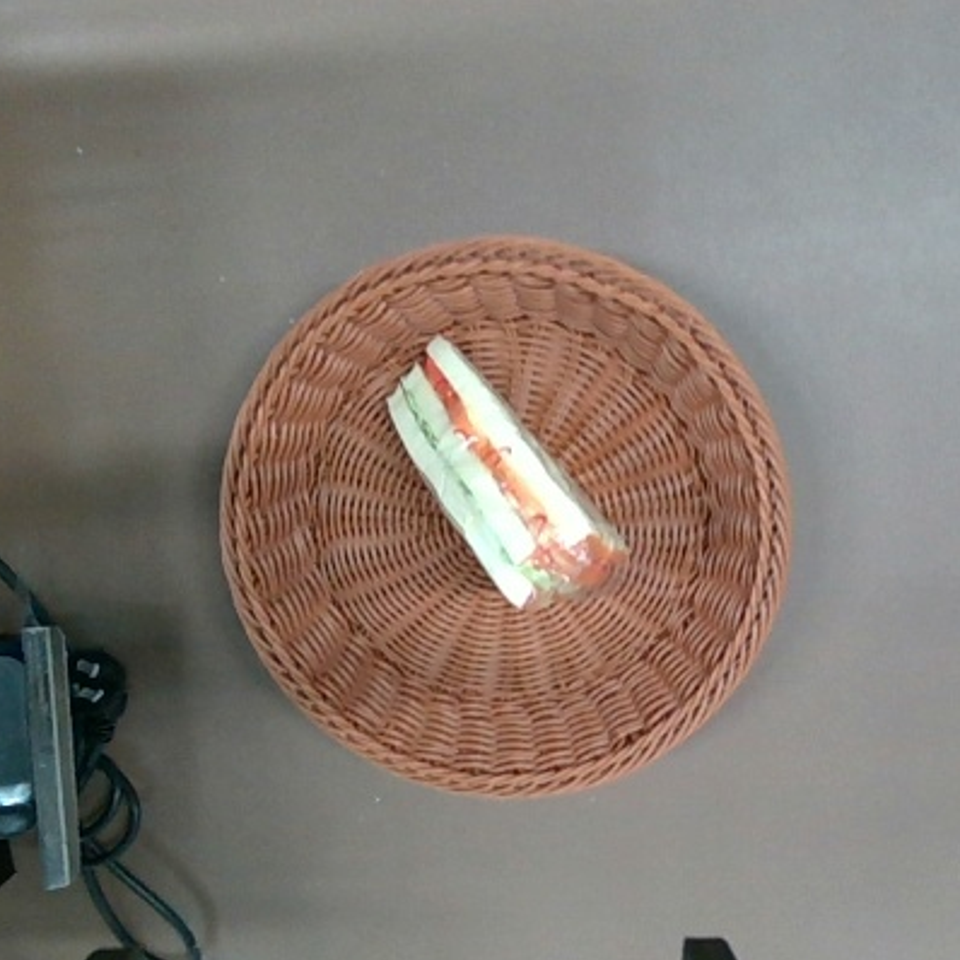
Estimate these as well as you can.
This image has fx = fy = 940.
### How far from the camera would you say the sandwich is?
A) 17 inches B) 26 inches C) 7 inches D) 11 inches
A

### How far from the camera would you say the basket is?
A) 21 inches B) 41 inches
A

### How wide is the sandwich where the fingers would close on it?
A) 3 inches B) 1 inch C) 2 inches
C

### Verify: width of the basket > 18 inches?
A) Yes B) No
B

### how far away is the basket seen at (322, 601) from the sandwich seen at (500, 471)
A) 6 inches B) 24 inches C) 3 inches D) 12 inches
A

